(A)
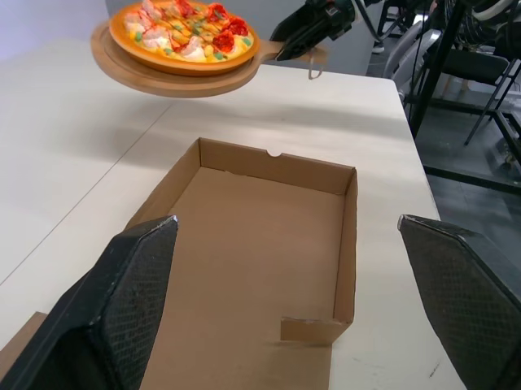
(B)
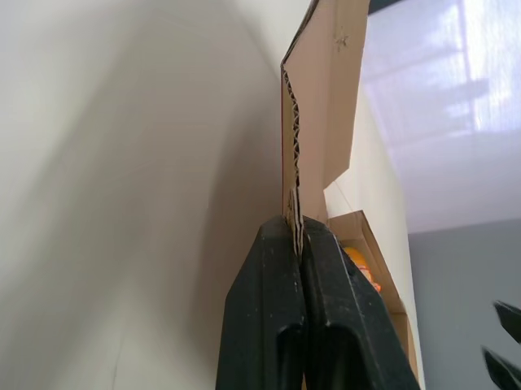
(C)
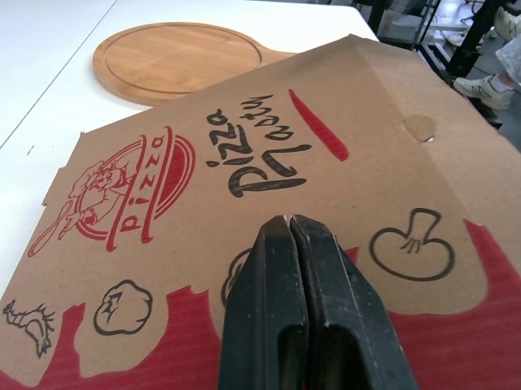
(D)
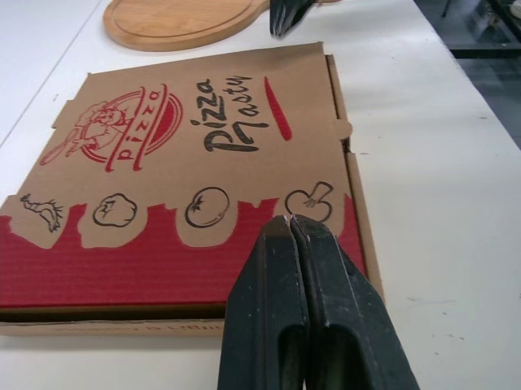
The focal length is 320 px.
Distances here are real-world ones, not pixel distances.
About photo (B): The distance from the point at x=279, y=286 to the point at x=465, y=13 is 88.8cm.
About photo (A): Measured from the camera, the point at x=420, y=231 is 8.7cm away.
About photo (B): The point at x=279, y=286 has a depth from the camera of 6.2cm.
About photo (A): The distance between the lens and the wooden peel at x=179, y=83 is 32.1cm.
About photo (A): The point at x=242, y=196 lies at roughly 36.6cm from the camera.
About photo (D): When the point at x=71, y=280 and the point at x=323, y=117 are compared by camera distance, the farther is the point at x=323, y=117.
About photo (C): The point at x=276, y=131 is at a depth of 14.5cm.
